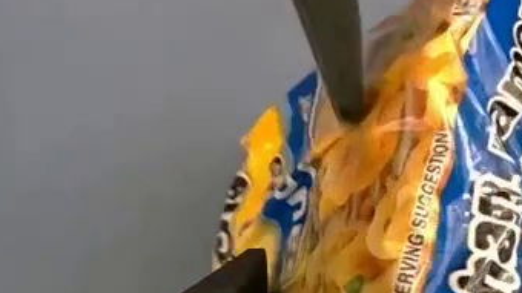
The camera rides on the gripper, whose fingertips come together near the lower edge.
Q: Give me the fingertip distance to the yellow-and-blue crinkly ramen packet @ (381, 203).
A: About 37 millimeters straight-line.
